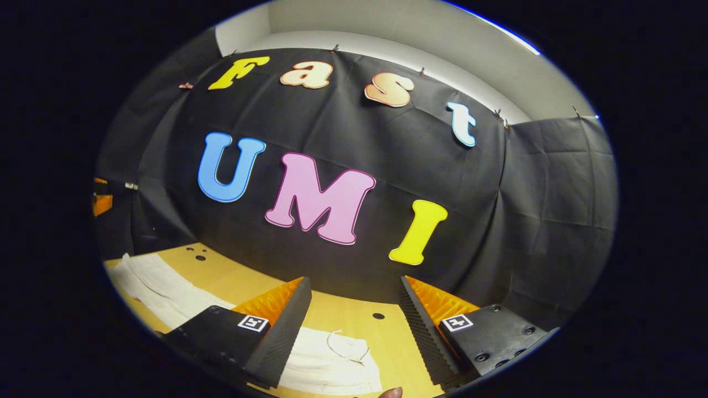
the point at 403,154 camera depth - 25 inches
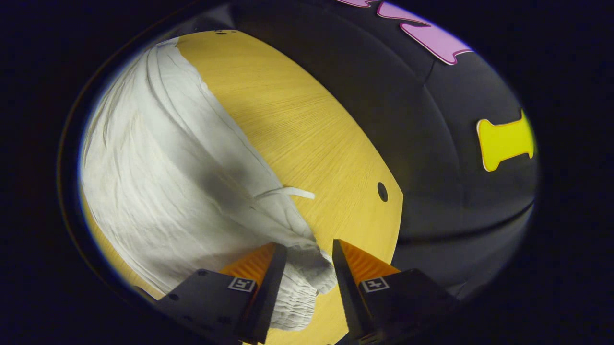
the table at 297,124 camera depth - 9 inches
